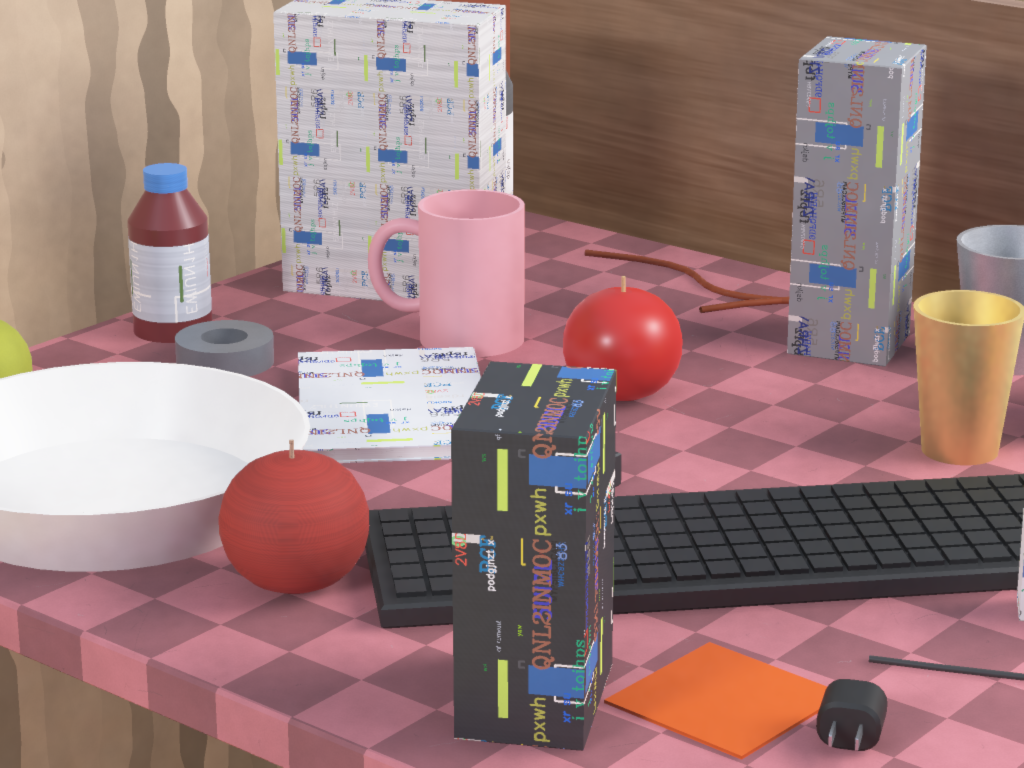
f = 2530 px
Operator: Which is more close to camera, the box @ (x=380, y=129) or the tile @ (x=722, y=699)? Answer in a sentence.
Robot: The tile is nearer.
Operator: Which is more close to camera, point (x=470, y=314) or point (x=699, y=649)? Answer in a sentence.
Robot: Point (x=699, y=649) is nearer.
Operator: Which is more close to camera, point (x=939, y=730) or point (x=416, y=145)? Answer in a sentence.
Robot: Point (x=939, y=730) is nearer.
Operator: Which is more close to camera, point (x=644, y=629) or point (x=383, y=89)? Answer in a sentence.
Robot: Point (x=644, y=629) is nearer.
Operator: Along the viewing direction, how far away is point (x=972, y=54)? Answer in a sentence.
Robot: That's 1.84 metres.
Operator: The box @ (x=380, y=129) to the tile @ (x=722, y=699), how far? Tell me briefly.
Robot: 0.66 metres or so.
